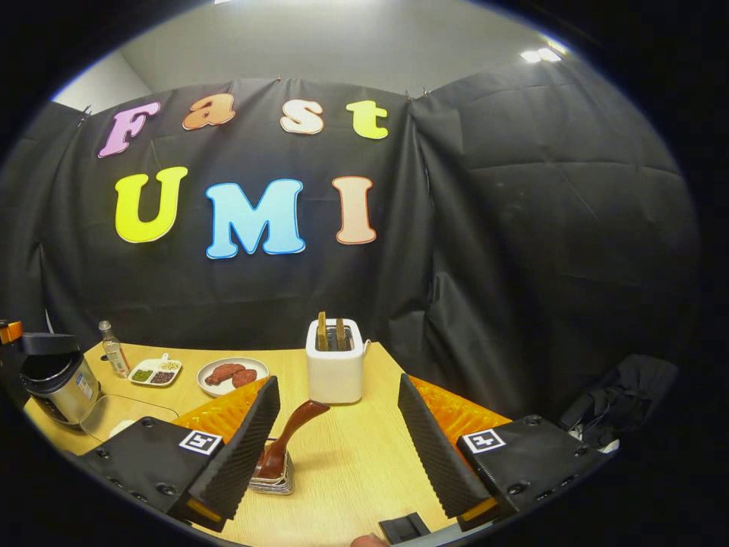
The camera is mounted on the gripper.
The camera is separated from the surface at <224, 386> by 48.7 centimetres.
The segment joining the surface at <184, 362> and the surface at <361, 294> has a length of 73.9 centimetres.
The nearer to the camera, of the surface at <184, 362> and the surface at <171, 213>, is the surface at <184, 362>.
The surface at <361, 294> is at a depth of 101.2 centimetres.
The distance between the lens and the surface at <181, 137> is 63.6 centimetres.
